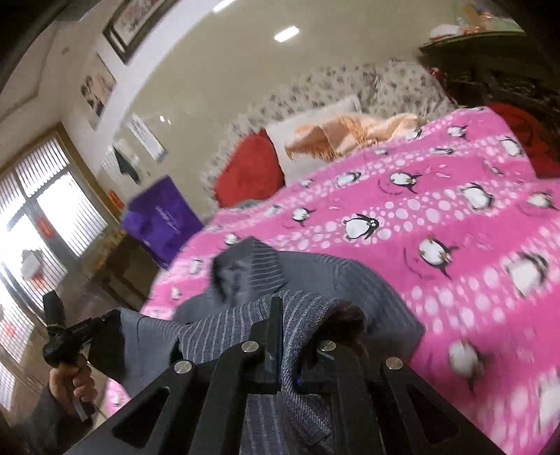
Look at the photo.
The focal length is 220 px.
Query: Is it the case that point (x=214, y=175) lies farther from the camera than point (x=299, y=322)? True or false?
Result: True
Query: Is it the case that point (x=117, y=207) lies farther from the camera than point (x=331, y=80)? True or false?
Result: True
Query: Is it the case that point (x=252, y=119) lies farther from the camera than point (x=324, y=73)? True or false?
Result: True
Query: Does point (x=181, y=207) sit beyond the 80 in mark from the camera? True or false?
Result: False
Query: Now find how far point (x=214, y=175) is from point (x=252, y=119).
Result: They're about 15.4 in apart.
